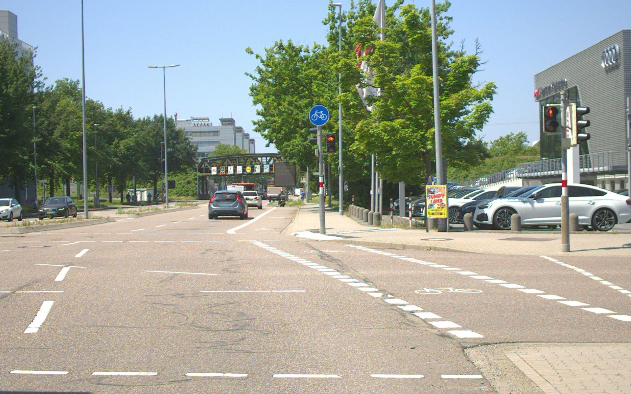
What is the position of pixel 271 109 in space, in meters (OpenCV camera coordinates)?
(-2.47, -4.83, 65.80)

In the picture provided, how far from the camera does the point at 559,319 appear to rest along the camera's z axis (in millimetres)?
11981

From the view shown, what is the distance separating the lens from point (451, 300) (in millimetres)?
13801

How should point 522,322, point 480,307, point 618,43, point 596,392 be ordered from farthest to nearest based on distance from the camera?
point 618,43 > point 480,307 > point 522,322 > point 596,392

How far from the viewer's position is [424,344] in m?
10.3

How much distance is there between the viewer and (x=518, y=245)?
24.8 metres

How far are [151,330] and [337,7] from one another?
56097mm

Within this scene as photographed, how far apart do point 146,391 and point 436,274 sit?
9837 millimetres

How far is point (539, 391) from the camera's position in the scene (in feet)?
26.6

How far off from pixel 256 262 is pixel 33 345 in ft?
34.5

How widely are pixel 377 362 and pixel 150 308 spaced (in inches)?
178

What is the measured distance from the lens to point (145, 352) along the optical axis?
9.86 metres

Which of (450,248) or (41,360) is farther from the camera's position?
(450,248)

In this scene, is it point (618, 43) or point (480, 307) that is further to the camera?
point (618, 43)

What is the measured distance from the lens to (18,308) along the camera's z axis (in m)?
13.1

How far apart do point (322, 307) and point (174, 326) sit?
233 centimetres

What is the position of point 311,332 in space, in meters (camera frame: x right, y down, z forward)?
(-0.02, 1.36, 11.05)

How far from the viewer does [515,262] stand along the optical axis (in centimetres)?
2027

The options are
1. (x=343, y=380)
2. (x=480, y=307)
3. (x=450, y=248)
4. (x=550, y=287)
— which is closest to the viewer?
(x=343, y=380)

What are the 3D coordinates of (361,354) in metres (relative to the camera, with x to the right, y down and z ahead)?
(0.41, 1.37, 9.60)

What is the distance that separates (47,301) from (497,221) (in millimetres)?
20403

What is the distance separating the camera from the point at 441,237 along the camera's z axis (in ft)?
89.9

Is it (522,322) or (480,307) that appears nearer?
(522,322)
